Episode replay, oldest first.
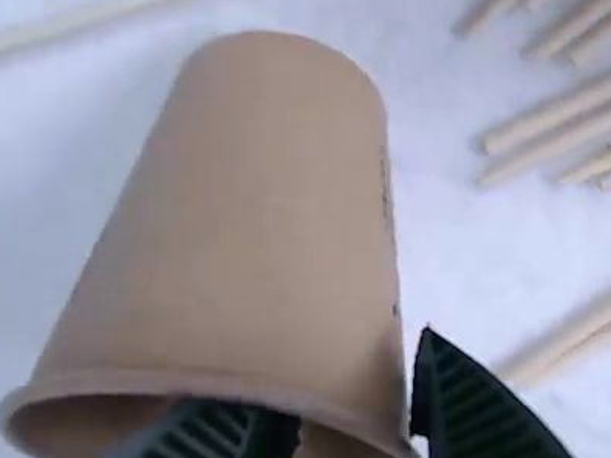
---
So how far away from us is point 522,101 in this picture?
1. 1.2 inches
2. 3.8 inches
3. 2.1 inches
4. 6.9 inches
4

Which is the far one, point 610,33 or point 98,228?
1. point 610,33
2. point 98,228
2

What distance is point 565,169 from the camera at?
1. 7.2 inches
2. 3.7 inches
1

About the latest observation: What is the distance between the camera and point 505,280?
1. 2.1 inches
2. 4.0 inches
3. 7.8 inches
3

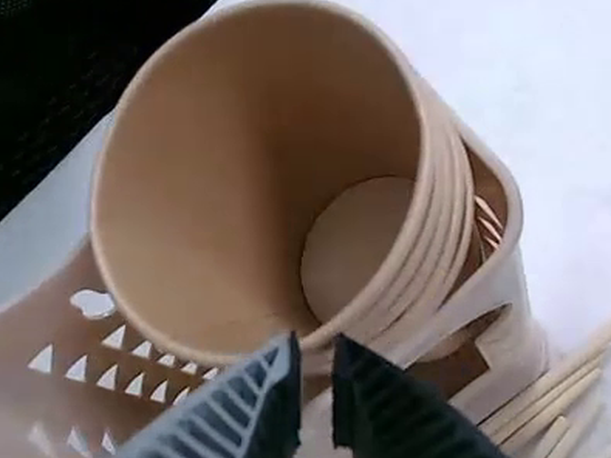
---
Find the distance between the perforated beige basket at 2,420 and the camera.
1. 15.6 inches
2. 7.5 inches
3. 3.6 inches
2

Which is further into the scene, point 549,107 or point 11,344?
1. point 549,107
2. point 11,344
1

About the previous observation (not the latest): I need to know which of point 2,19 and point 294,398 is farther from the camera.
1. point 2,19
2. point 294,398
1

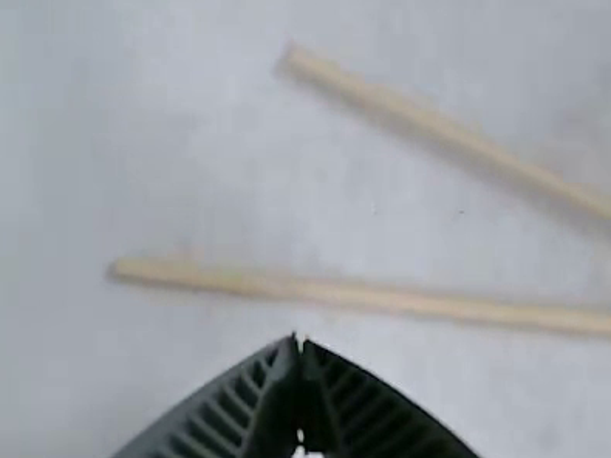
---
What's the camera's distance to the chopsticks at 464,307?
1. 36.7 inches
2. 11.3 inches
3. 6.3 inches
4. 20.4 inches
3

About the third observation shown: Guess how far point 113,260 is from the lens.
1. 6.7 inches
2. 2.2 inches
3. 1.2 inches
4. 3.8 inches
1

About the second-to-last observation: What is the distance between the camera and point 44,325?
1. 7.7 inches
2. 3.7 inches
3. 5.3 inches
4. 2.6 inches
1

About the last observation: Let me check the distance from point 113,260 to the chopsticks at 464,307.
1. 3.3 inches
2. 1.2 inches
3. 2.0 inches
1

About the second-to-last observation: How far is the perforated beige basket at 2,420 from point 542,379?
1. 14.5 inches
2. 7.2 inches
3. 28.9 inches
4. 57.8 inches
2

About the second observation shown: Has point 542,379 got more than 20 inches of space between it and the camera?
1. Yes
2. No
2

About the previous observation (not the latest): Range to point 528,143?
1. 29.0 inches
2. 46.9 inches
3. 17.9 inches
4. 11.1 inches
4

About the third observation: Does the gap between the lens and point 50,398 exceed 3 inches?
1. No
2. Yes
2

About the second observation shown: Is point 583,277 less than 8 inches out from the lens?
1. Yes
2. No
2

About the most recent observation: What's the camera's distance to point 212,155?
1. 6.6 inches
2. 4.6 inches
1

